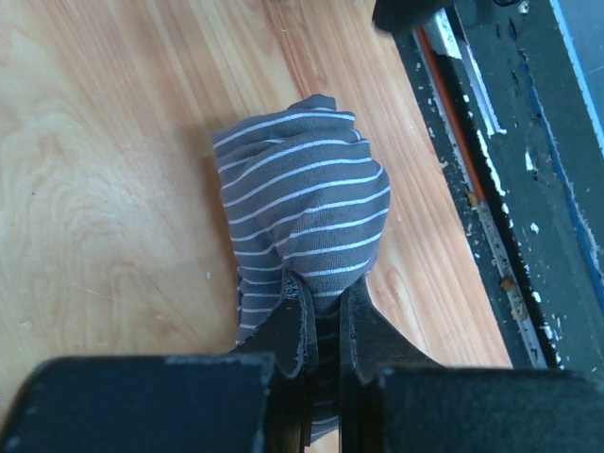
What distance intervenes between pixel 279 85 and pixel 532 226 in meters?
0.18

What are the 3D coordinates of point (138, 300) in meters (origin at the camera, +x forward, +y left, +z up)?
(0.153, 0.059, -0.027)

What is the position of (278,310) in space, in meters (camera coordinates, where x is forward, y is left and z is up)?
(0.100, 0.005, -0.020)

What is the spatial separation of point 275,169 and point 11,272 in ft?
0.31

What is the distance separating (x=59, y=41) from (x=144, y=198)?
6.4cm

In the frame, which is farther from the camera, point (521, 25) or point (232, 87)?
point (521, 25)

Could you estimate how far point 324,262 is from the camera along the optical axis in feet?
0.39

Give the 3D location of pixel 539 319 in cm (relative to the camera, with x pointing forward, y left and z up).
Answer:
(24.3, -14.9, -5.8)

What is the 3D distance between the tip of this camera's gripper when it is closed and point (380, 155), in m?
0.09

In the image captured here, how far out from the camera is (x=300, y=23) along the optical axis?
197 mm

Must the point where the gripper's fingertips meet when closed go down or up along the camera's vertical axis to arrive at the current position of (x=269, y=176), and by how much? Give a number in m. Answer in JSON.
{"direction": "up", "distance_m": 0.034}

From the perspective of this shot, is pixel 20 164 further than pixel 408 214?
No

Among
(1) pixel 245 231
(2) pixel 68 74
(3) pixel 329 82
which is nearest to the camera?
(1) pixel 245 231

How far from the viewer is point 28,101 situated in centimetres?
14.8

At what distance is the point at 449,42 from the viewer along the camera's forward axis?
239 millimetres

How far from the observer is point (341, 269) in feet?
0.39

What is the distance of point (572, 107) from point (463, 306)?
176 millimetres

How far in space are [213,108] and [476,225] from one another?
0.18 m

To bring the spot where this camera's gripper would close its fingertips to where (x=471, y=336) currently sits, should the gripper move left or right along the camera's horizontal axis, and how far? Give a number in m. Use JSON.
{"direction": "right", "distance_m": 0.082}

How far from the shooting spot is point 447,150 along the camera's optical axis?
0.830 ft

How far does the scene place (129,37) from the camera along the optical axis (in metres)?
0.16

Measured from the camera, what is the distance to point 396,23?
14.1cm

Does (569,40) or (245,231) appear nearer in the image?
(245,231)

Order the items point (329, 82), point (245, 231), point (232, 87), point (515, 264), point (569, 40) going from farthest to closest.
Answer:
point (569, 40) → point (515, 264) → point (329, 82) → point (232, 87) → point (245, 231)

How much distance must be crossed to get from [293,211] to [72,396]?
0.09 metres

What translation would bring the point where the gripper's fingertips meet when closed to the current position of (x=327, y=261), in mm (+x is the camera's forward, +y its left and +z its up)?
(-30, 3, 9)

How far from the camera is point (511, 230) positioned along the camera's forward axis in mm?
241
